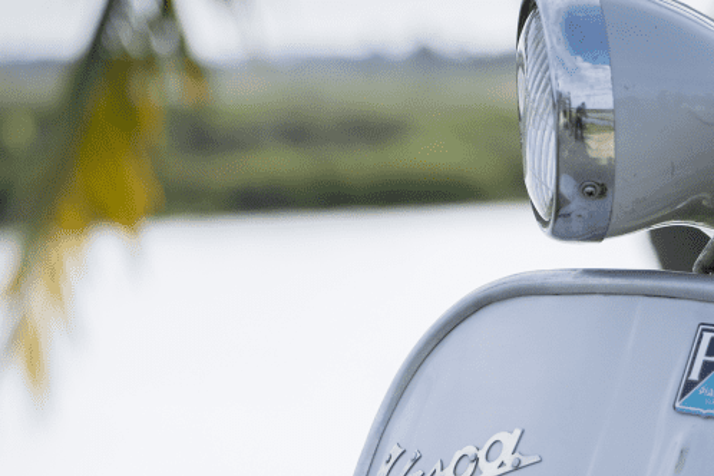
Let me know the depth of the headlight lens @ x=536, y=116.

About 87.4cm from the camera.

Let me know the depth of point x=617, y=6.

About 84.0cm from the camera.

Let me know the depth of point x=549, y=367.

About 83.9cm from the camera.

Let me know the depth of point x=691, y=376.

About 78.8cm from the camera.

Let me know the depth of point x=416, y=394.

About 90.8cm from the camera.

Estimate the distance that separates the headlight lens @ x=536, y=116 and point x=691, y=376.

It's about 18.6cm.

